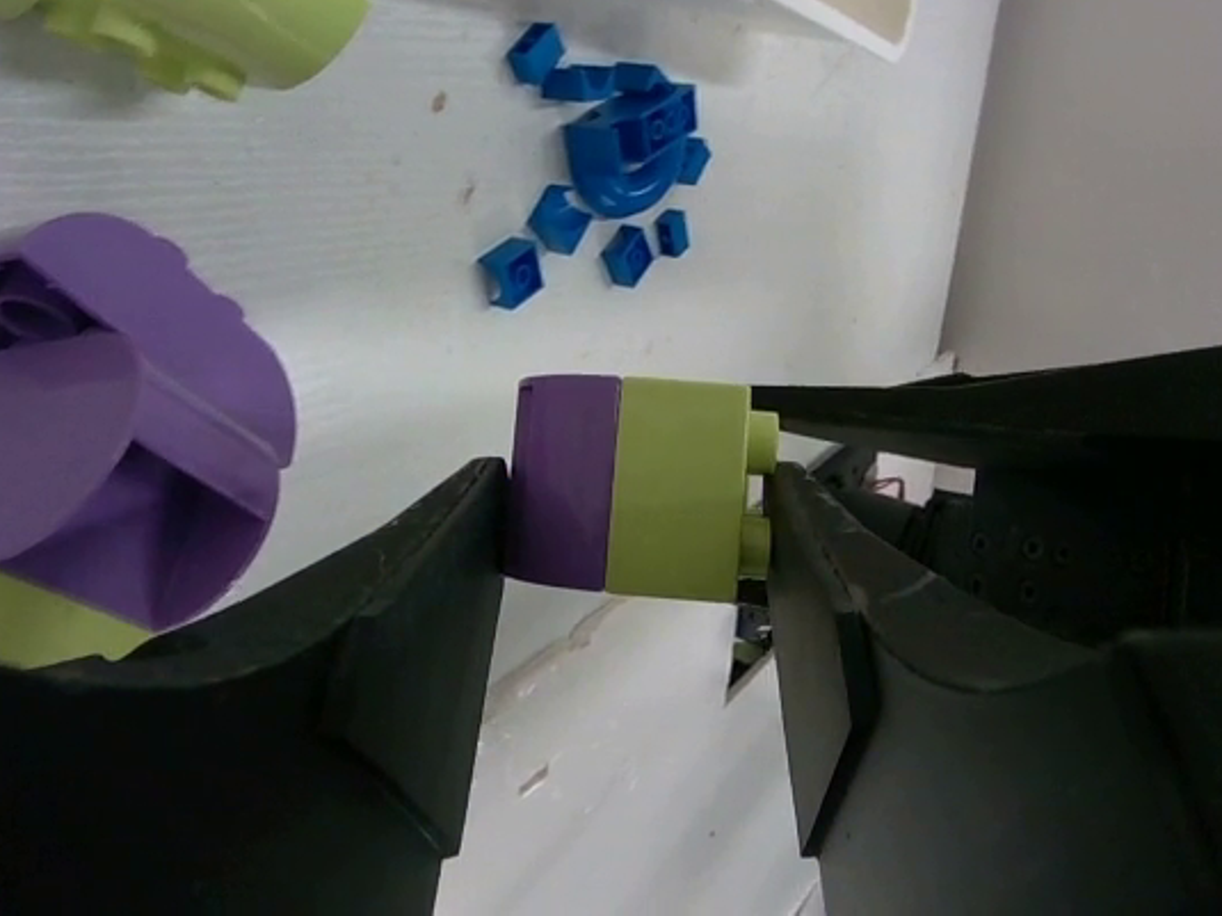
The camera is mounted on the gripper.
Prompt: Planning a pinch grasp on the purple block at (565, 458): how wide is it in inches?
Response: The true width of the purple block at (565, 458) is 0.6 inches.

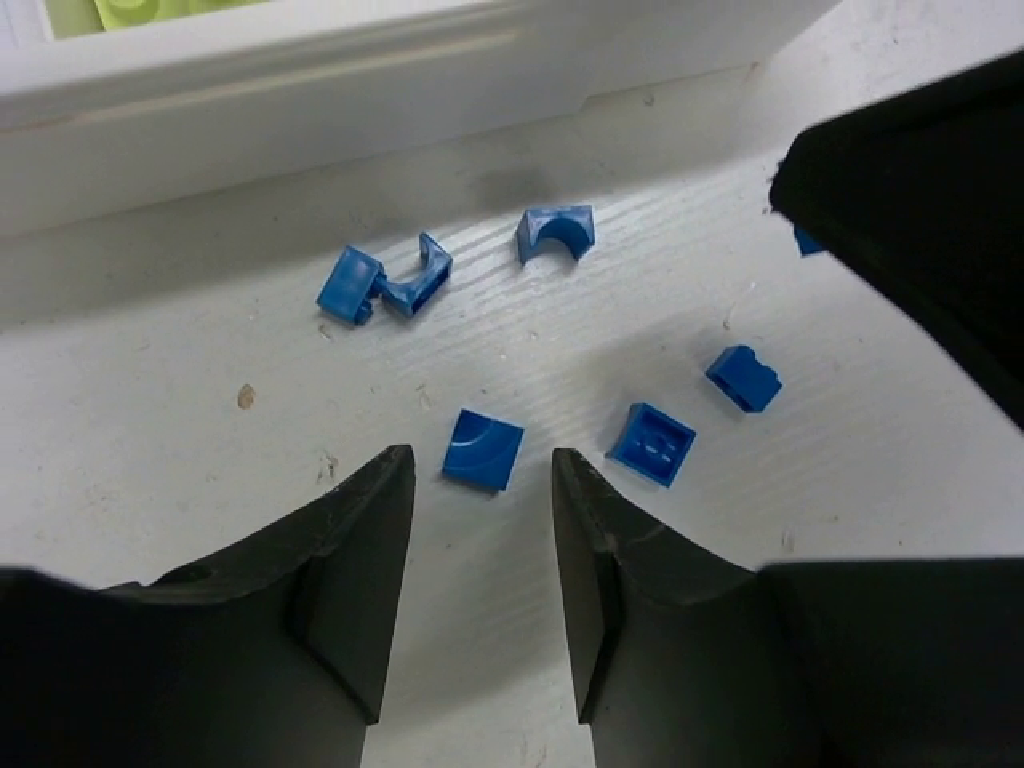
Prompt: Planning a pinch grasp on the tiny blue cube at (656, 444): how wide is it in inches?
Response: The true width of the tiny blue cube at (656, 444) is 0.7 inches.

